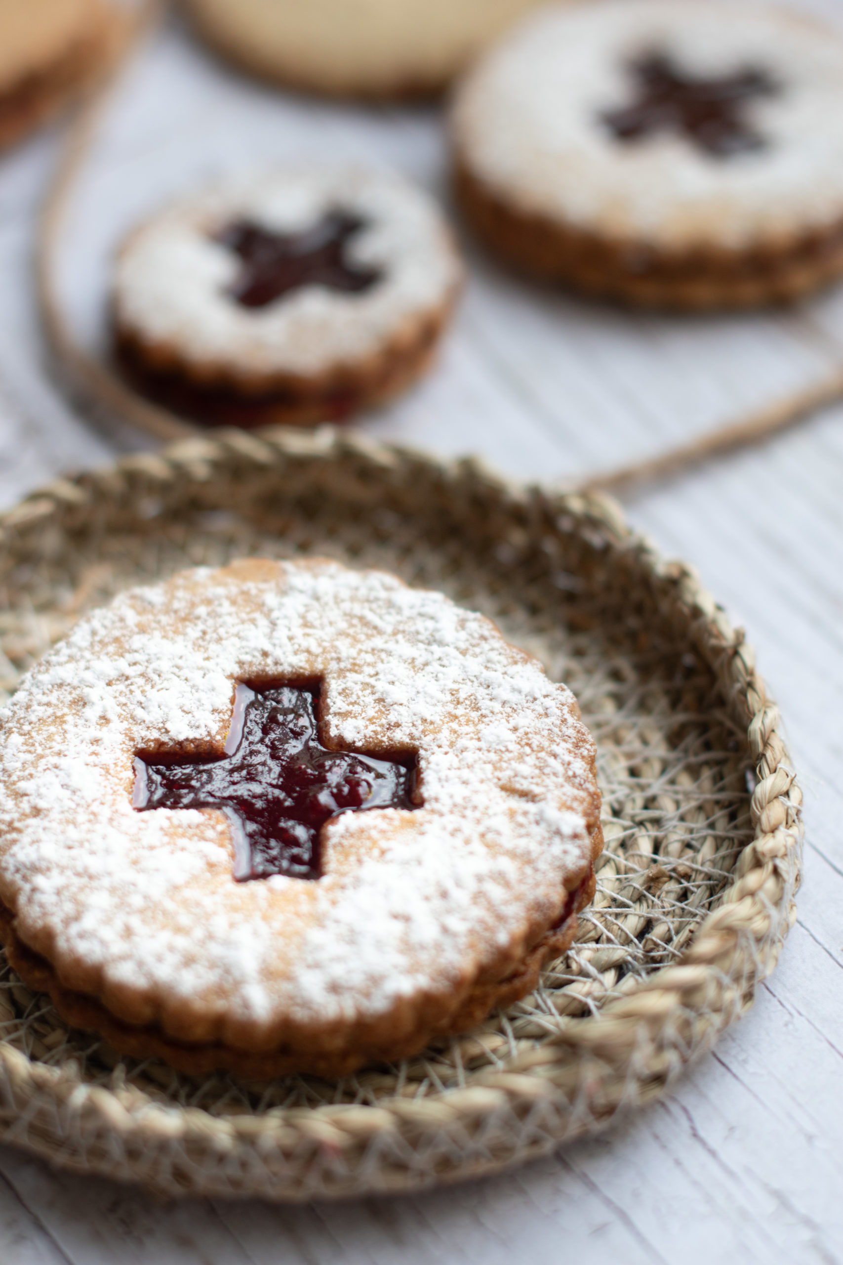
[request] When you look at this picture and think about how far things are from the camera, which would you say is nearer, the blurred background cookie at <285, 297> or the spot at pixel <303, 132>?
[reply] blurred background cookie at <285, 297>
[request] When you look at this picture and think about how far things are from the camera, which would you say is nearer, the spot at pixel <127, 670> or the spot at pixel <785, 127>?
[reply] spot at pixel <127, 670>
[request] Please compute the straight-line distance between the blurred background cookie at <285, 297> and the spot at pixel <127, 670>. In cm, please. Digits only.
[reply] 7.9
[request] Say whether the spot at pixel <678, 165> is located less than 19 centimeters from the camera that shot this. (Y/N)
[reply] N
[request] Now find how far the spot at pixel <785, 127> is from the spot at pixel <678, 165>. In cm, please. Digits only.
[reply] 2.1
